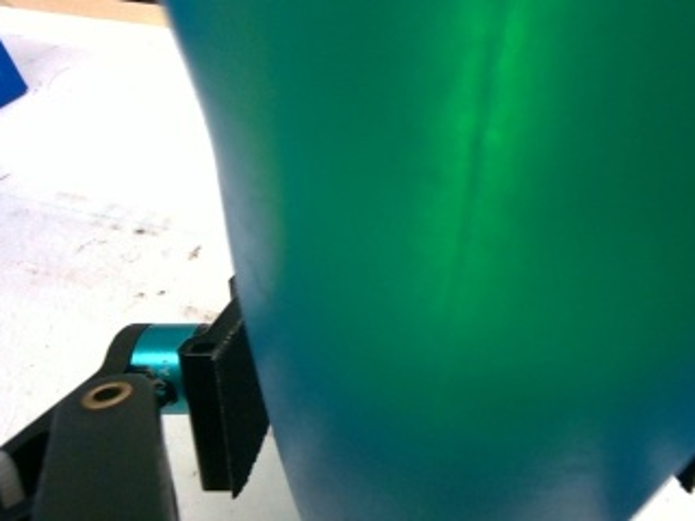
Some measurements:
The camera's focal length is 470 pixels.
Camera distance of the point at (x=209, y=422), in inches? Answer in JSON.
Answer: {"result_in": 3.2}
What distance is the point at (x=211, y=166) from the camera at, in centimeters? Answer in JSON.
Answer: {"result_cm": 25.7}
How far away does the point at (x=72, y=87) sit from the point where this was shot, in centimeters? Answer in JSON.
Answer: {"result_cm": 32.5}
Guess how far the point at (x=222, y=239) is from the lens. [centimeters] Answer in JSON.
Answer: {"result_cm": 21.8}
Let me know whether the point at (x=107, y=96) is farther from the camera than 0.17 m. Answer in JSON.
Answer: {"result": true}
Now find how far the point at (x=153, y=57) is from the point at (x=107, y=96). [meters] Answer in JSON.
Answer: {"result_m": 0.059}
